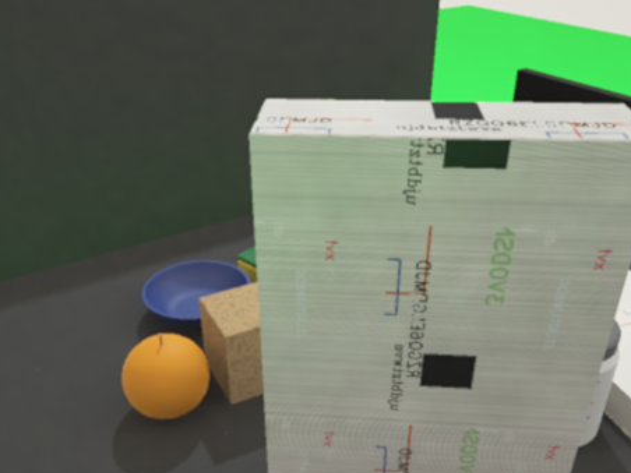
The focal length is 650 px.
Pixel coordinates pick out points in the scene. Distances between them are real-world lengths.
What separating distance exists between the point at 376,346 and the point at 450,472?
110 millimetres

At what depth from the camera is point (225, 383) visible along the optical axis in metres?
0.547

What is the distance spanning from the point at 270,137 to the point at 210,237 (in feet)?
1.690

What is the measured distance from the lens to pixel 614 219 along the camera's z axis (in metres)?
0.318

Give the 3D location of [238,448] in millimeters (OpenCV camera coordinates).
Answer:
(-61, 167, 504)

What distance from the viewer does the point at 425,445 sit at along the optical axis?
0.399 m

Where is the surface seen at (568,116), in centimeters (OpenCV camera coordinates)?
(12.6, -6.0, 33.0)

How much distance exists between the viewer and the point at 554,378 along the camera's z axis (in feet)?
1.202

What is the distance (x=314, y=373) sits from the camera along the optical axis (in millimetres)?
378

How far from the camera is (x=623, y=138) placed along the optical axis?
30.1 centimetres

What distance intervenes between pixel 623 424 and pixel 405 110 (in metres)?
0.348

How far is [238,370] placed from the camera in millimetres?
534

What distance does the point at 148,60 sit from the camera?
901 millimetres

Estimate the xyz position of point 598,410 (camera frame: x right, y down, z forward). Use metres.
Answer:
(0.213, 0.131, 0.488)

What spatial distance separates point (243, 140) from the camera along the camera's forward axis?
1032 mm
